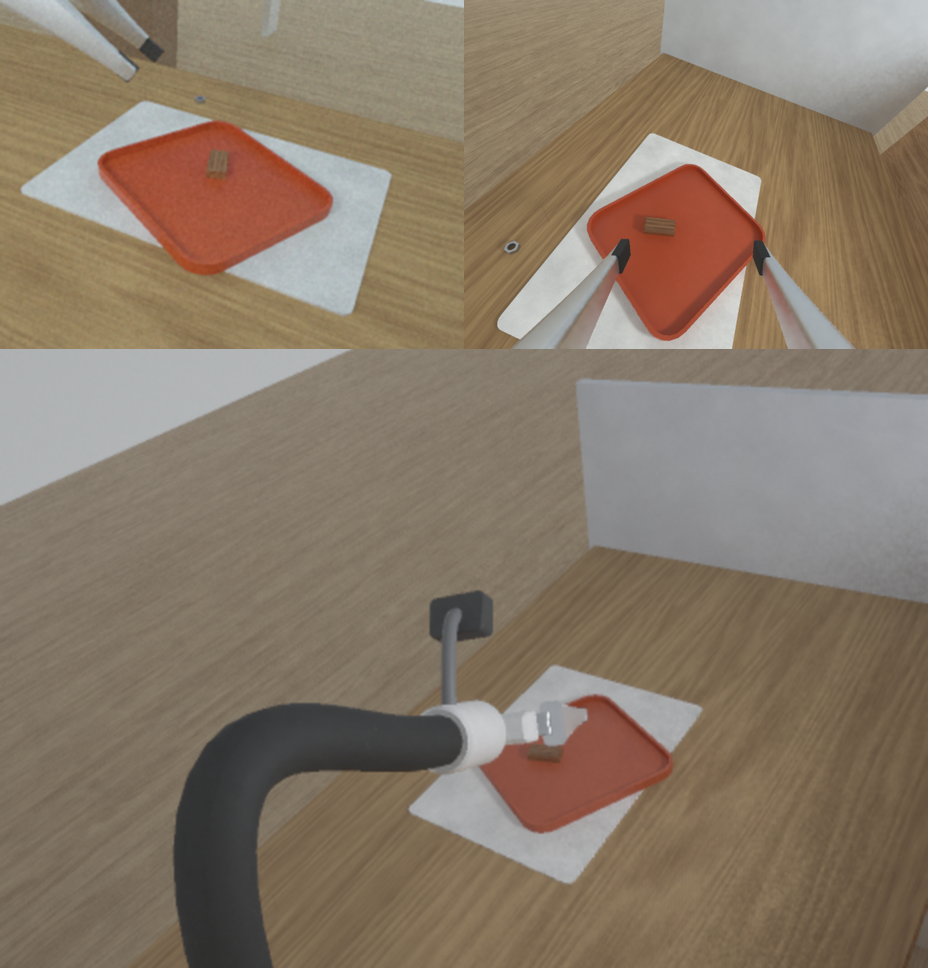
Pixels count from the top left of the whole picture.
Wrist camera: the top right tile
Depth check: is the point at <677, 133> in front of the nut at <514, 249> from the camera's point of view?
no
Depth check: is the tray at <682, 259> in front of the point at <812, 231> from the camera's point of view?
yes
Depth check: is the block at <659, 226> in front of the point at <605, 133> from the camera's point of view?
yes
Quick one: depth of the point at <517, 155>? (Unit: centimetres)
121.0 centimetres
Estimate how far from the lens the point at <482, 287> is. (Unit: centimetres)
23.7 centimetres
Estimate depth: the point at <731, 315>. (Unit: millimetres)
271 millimetres
